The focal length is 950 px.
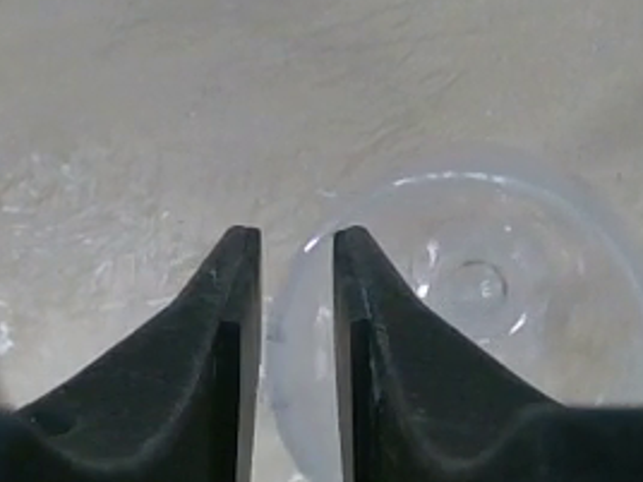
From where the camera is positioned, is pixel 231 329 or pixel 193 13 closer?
pixel 231 329

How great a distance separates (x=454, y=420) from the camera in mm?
78

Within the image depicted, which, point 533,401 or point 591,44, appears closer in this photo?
point 533,401

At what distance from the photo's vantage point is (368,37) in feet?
1.04

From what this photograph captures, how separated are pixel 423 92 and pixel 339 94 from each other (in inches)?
1.13

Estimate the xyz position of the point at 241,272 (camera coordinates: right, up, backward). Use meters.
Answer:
(-0.010, -0.004, -0.122)

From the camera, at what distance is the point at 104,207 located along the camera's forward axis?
1.106 ft

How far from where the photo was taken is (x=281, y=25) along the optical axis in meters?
0.32

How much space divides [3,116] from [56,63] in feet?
0.09

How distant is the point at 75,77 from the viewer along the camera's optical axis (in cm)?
33.6

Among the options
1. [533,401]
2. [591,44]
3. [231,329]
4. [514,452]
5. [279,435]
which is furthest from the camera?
[279,435]

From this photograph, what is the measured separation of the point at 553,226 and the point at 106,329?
0.16m

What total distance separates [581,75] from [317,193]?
96 millimetres

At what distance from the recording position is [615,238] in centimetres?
30.7

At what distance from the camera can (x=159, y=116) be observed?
1.088 feet

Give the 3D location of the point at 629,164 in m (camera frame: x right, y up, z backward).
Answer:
(0.100, 0.025, -0.305)

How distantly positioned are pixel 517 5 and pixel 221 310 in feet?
0.76

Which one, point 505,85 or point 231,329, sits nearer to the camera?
point 231,329

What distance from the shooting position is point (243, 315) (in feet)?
0.36

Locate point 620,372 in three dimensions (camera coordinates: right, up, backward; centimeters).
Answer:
(9.6, -4.2, -31.0)

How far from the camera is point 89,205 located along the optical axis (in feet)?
1.11

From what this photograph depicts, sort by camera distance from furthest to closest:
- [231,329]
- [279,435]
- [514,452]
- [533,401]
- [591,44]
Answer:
[279,435], [591,44], [231,329], [533,401], [514,452]
